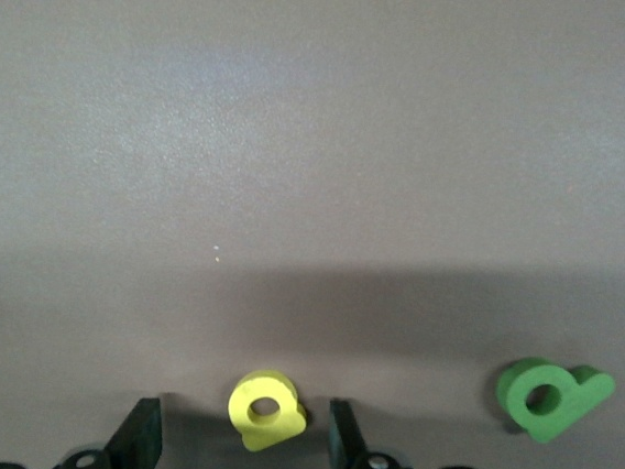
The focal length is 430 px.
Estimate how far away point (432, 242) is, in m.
0.15
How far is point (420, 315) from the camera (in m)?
0.15
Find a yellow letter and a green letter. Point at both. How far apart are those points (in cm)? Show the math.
Yellow letter: at (267, 410), depth: about 15.5 cm
Green letter: at (551, 399), depth: about 14.4 cm
Offset across the image: about 9.7 cm
Depth offset = 15.5 - 14.4 = 1.1 cm
Straight-line distance = sqrt(offset across the image^2 + depth offset^2) = sqrt(9.7^2 + 1.1^2) = 9.8 cm
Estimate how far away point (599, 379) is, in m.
0.14
